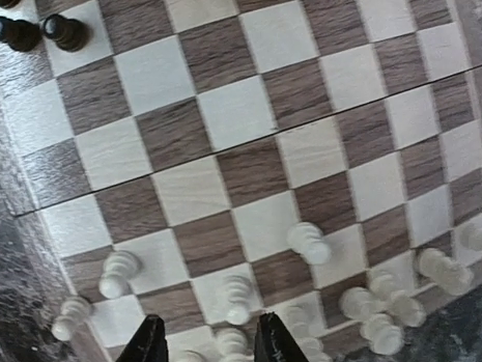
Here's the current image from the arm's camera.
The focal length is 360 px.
Question: How far is the board located at column 223, row 117 from where the fingertips are? (in cm) Answer in JSON.
Answer: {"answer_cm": 9.6}

Question: To get my fingers lined up with the white pawn located at column 76, row 309, which way and how far do I move sideways? (in cm) Answer in JSON. Count left as positive.
Answer: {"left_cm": 7.0}

Question: How far in front of the tool tip does the white pawn located at column 76, row 309 sit along the gripper's pointing direction, ignoring sideways offset? (in cm) Answer in JSON.
Answer: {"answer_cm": 4.9}

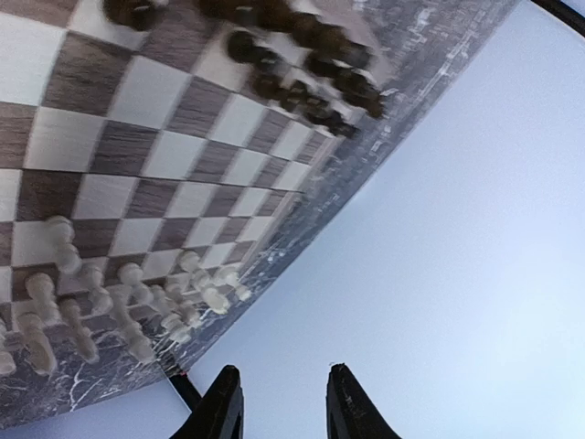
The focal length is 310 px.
Question: How far is the white pawn located at column 39, row 285 from where the fingertips are? (in cm) Answer in JSON.
Answer: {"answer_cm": 13.5}

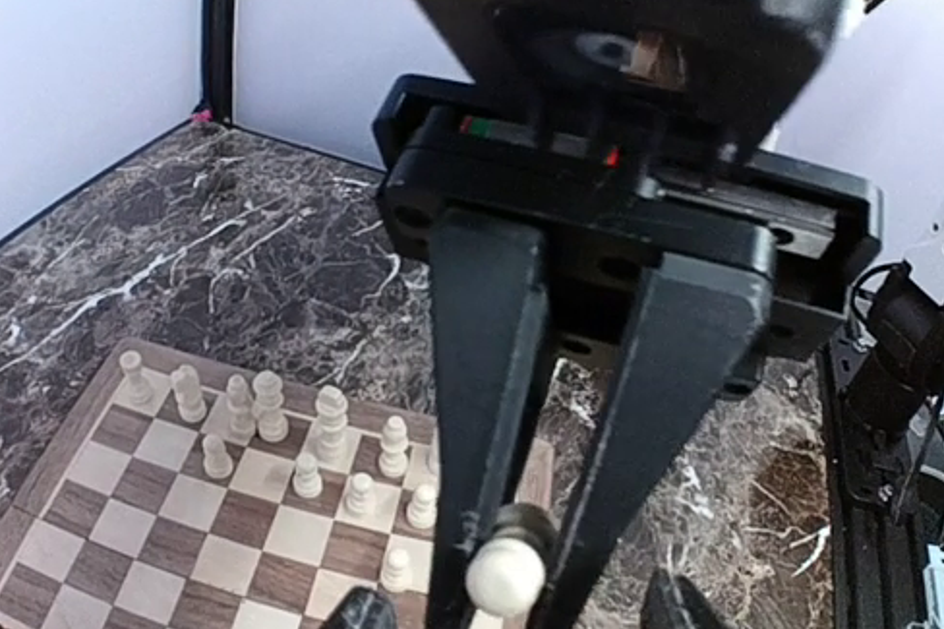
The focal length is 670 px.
Question: How far is the board located at column 177, row 577 from where the fingertips are? (in cm) Answer in JSON.
Answer: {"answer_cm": 26.8}

